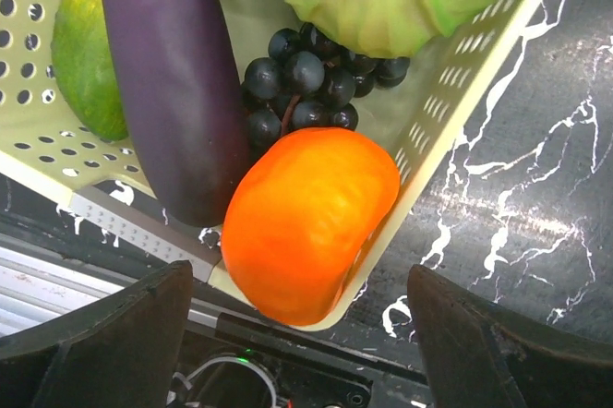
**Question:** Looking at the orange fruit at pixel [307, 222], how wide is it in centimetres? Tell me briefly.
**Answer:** Looks like 5.3 centimetres.

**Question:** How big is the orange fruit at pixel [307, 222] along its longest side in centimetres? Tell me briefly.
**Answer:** close to 7.8 centimetres

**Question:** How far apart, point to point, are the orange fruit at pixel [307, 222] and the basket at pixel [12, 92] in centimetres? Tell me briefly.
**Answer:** I'd say 16.9 centimetres.

